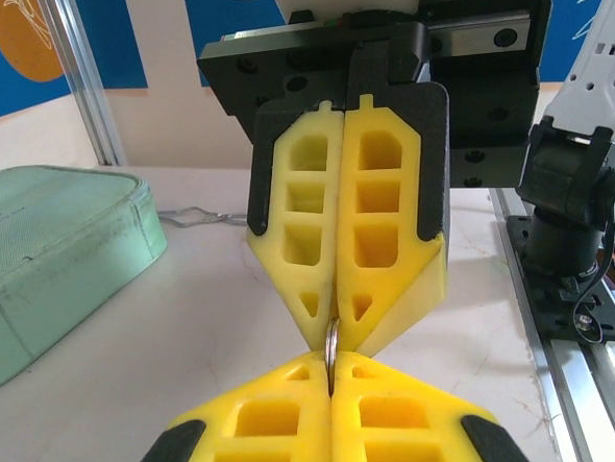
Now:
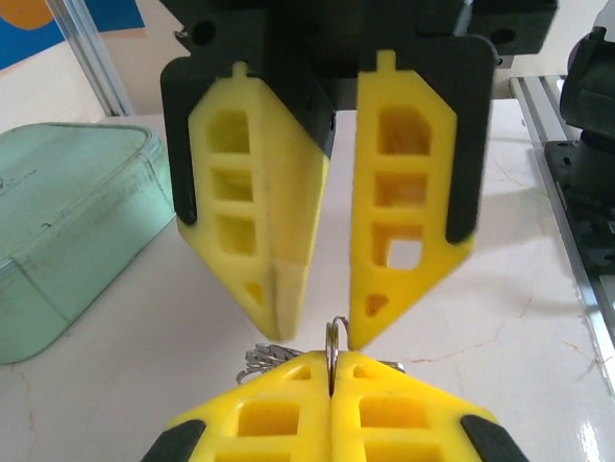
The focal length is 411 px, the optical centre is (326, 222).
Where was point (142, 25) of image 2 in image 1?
[145, 86]
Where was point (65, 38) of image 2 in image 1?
[71, 91]
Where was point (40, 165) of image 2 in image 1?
[29, 203]
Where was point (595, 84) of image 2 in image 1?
[542, 165]
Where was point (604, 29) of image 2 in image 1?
[552, 118]
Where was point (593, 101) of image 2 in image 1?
[541, 180]
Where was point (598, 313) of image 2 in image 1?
[548, 374]
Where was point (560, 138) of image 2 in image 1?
[520, 213]
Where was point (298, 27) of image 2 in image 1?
moved
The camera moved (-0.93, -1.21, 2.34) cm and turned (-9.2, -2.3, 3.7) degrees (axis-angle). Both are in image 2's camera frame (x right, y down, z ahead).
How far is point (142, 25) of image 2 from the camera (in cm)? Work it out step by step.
Match in image 1: (145, 86)
Lens distortion: small
Corrected for the turn = (145, 86) rotated by (9.2, 2.3, -3.7) degrees = (142, 24)
Parallax in y = 24 - 25 = -1 px, too small to triangulate
Depth by eye ≈ 70.5 cm
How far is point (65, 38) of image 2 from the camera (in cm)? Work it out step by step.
Match in image 1: (71, 91)
Lens distortion: small
Corrected for the turn = (71, 91) rotated by (9.2, 2.3, -3.7) degrees = (68, 36)
Parallax in x = 68 - 65 = 3 px, too small to triangulate
Depth by eye ≈ 71.0 cm
